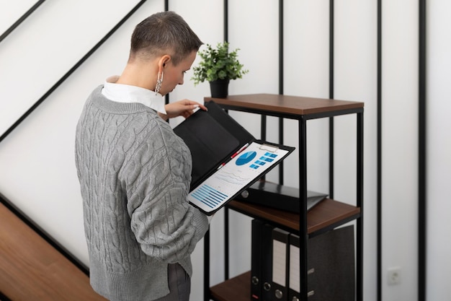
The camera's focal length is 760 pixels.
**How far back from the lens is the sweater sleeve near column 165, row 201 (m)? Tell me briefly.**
I'd estimate 1.82 m.

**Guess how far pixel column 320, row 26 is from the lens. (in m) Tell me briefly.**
Its depth is about 2.79 m.

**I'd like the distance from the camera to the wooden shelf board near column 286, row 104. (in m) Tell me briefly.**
About 2.25 m from the camera.

